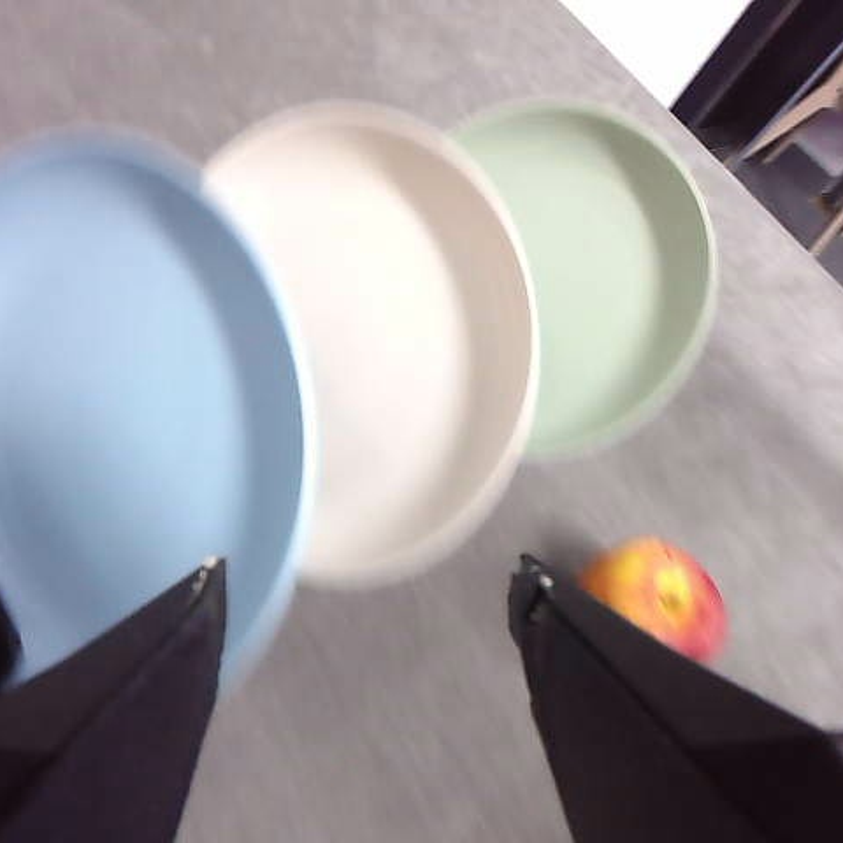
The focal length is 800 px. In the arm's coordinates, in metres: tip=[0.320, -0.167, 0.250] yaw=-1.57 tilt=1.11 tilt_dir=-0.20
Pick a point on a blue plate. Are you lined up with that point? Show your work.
Blue plate: pixel (93, 387)
Going straight down, the gripper lands: below the picture
Gap right in the picture ≈ -0.061 m
Gap up in the picture ≈ 0.146 m
Picture right, in the arm's axes = (cos(yaw), sin(yaw)) = (cos(-1.57), sin(-1.57)) = (0.001, -1.000)
Picture up, in the arm's axes = (-sin(yaw), cos(yaw)) = (1.000, 0.001)
Move = gap right · picture right + gap up · picture up = -0.061 · (0.001, -1.000) + 0.146 · (1.000, 0.001) = (0.146, 0.061) m
New position = tip + move = (0.320, -0.167) + (0.146, 0.061) = (0.466, -0.106) m
Length of the move = √(0.146² + 0.061²) = 0.158 m
Lined up (within 0.02 m)? 0.158 ≥ 0.02, so no
